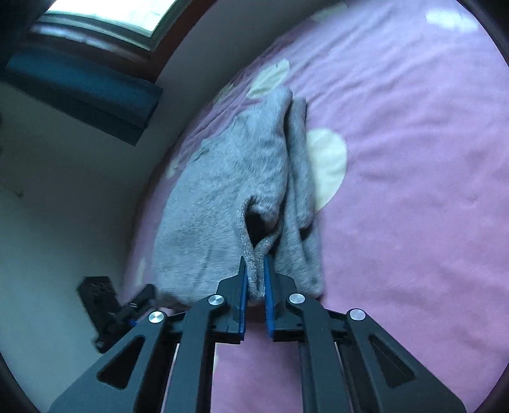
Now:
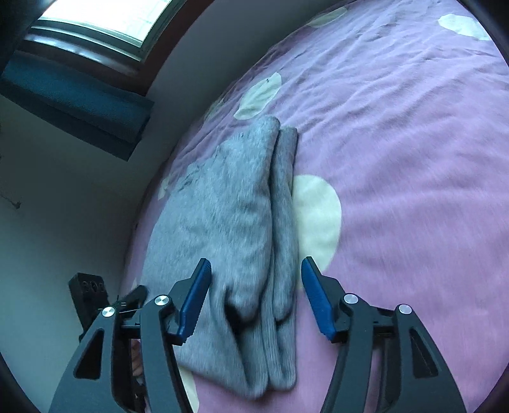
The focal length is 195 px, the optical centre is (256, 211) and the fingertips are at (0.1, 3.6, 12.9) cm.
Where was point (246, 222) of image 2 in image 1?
[266, 154]
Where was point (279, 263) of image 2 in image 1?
[299, 185]
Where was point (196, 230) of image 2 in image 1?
[218, 178]
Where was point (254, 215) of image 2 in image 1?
[272, 149]
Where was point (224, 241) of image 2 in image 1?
[247, 175]
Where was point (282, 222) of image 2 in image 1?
[299, 158]
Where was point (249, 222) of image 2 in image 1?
[268, 154]
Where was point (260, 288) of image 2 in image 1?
[280, 201]
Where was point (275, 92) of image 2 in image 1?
[284, 75]
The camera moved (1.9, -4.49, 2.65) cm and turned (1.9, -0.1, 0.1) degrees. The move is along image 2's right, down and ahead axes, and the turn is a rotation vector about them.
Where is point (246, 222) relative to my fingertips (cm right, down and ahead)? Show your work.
In image 1: (266, 154)
Lens distortion: small
With the camera's turn undone = (266, 154) rotated by (-1.9, 0.1, -0.1) degrees = (266, 161)
Shift in y = 161 - 222 = -61 px
Pixels from centre = 161 - 211 = -50 px
Depth = (focal length × move down - pixels from centre × move ahead) / shift = (195 × (-4.49) - (-50) × 2.65) / (-61) = (-875.55 - (-132.5)) / (-61) = -743.05 / (-61) = 12.2 cm
Right of the camera = (x - centre x) × depth / focal length = (246 - 256) × 12.2 / 195 = -0.6 cm
Down from the camera = (y - centre y) × depth / focal length = (222 - 211) × 12.2 / 195 = 0.7 cm
Offset = (right, down, depth) - fingertips = (-0.6, 0.7, 12.2) - (0.1, 3.6, 12.9) = (-0.7, -2.9, -0.7) cm
Between the fingers? no
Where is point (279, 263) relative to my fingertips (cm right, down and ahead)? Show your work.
In image 1: (299, 185)
Lens distortion: small
With the camera's turn undone = (299, 185) rotated by (-1.9, 0.1, -0.1) degrees = (299, 191)
Shift in y = 191 - 263 = -72 px
Pixels from centre = 191 - 211 = -20 px
Depth = (focal length × move down - pixels from centre × move ahead) / shift = (195 × (-4.49) - (-20) × 2.65) / (-72) = (-875.55 - (-53)) / (-72) = -822.55 / (-72) = 11.4 cm
Right of the camera = (x - centre x) × depth / focal length = (279 - 256) × 11.4 / 195 = 1.3 cm
Down from the camera = (y - centre y) × depth / focal length = (263 - 211) × 11.4 / 195 = 3.0 cm
Offset = (right, down, depth) - fingertips = (1.3, 3.0, 11.4) - (0.1, 3.6, 12.9) = (1.2, -0.6, -1.5) cm
Between the fingers? yes
